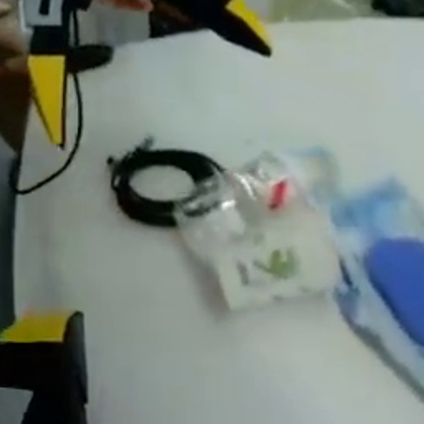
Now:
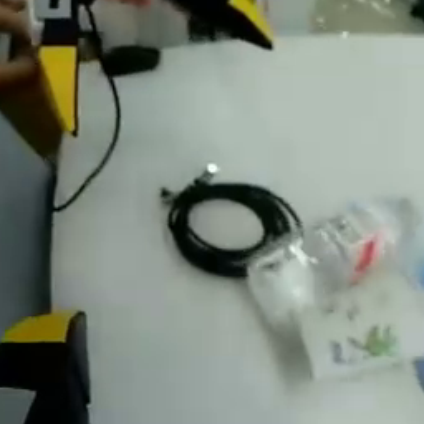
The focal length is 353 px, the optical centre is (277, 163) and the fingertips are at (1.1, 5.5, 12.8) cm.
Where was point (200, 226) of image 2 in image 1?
[140, 185]
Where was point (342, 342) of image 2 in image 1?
[248, 264]
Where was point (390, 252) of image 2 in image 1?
[300, 192]
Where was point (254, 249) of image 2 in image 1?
[183, 200]
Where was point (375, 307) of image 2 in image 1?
[281, 235]
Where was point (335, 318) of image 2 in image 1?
[242, 244]
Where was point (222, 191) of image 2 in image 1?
[163, 158]
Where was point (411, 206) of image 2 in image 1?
[331, 157]
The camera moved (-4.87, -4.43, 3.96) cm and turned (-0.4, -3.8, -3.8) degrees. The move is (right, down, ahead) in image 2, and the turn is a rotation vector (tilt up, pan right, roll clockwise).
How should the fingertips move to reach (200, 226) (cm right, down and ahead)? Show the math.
Same point in image 1: (140, 185)
Lens distortion: small
Without the rotation = (140, 185) rotated by (0.4, 3.8, 3.8) degrees = (165, 174)
Shift in y = 174 - 226 = -52 px
Pixels from centre = 174 - 163 = 11 px
Depth = (focal length × move down - pixels from centre × move ahead) / shift = (353 × (-4.43) - 11 × 3.96) / (-52) = (-1563.79 - 43.56) / (-52) = -1607.35 / (-52) = 30.9 cm
Right of the camera ≈ -6.9 cm
Down from the camera ≈ 5.6 cm
From the fingertips = (right, down, depth) - fingertips = (-6.9, 5.6, 30.9) - (1.1, 5.5, 12.8) = (-8.0, 0.1, 18.1) cm
Between the fingers? no
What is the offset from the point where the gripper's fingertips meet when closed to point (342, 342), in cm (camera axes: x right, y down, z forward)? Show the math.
Same point in image 1: (248, 264)
Lens distortion: too large to triangulate
Estimated depth ≈ 19.6 cm
Right of the camera ≈ 4.0 cm
Down from the camera ≈ 11.1 cm
From the fingertips = (right, down, depth) - fingertips = (4.0, 11.1, 19.6) - (1.1, 5.5, 12.8) = (2.9, 5.6, 6.8) cm
Between the fingers? no
